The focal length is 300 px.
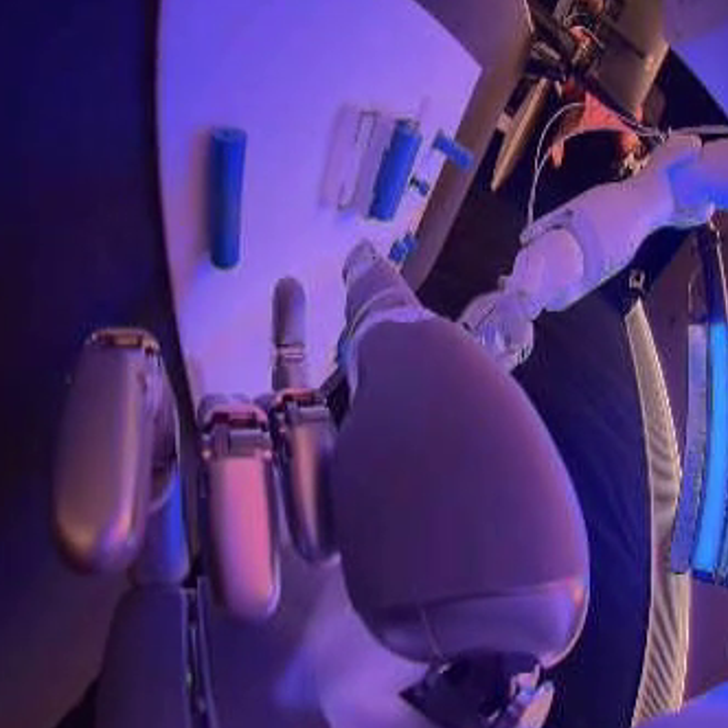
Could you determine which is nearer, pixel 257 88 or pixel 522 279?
pixel 257 88

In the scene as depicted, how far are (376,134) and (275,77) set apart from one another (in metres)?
0.09

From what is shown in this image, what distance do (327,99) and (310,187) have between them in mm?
45

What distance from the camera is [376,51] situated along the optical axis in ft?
0.46

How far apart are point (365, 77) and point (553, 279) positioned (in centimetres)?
31.5

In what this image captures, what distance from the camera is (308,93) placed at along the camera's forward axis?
0.12 metres

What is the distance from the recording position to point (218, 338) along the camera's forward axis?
0.17 meters

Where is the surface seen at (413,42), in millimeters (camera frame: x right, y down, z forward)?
(38, -184, 162)

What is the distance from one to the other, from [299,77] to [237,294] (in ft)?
0.33

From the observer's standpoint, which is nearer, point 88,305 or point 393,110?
point 88,305

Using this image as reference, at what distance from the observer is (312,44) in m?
0.11

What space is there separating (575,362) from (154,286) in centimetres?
206.8

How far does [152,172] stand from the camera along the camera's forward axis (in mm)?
83

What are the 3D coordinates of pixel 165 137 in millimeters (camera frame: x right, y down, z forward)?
(-70, -65, 78)

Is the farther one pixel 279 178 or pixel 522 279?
pixel 522 279

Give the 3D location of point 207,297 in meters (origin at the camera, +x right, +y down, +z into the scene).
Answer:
(-0.083, -0.029, 0.142)

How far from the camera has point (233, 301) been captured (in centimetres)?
16.3

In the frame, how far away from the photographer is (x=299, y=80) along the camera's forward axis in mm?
113

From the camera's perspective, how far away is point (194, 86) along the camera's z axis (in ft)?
0.25

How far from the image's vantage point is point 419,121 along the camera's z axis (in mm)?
238

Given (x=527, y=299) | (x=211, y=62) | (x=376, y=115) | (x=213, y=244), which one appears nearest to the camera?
(x=211, y=62)

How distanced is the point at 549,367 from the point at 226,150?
69.91 inches

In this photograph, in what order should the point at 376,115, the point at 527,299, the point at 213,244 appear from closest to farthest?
the point at 213,244
the point at 376,115
the point at 527,299
